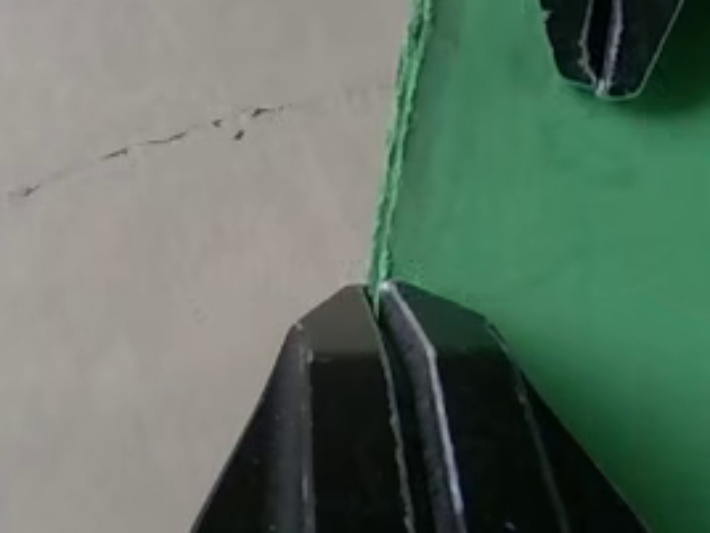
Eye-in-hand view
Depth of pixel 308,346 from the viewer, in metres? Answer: Roughly 0.084 metres.
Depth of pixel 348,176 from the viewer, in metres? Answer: Roughly 0.111 metres.
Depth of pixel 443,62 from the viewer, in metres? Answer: Roughly 0.115 metres.
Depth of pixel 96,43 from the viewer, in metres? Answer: Roughly 0.123 metres.
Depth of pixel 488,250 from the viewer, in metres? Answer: Roughly 0.107 metres.
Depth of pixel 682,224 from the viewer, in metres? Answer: Roughly 0.106 metres.
